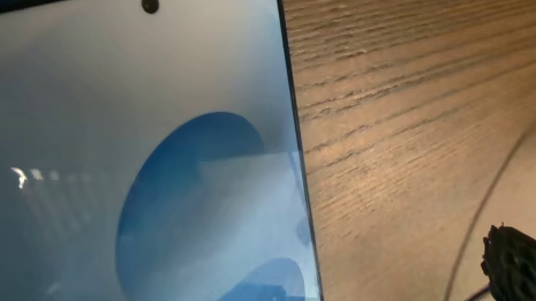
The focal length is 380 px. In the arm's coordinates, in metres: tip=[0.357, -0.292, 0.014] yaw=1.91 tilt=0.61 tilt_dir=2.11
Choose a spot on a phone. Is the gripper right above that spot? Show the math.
Phone: pixel (59, 123)
Where the gripper would land: (279, 207)
Error right in the picture ≈ -0.047 m
Error up in the picture ≈ 0.038 m
Picture right, in the arm's axes = (cos(yaw), sin(yaw)) = (cos(1.91), sin(1.91)) = (-0.333, 0.943)
Picture up, in the arm's axes = (-sin(yaw), cos(yaw)) = (-0.943, -0.333)
Move = error right × picture right + error up × picture up = -0.047 × (-0.333, 0.943) + 0.038 × (-0.943, -0.333) = (-0.020, -0.057) m
New position = tip + move = (0.357, -0.292) + (-0.020, -0.057) = (0.337, -0.349) m
Length of the move = √((-0.020)² + (-0.057)²) = 0.060 m
Lined up (within 0.02 m)? 0.060 ≥ 0.02, so no
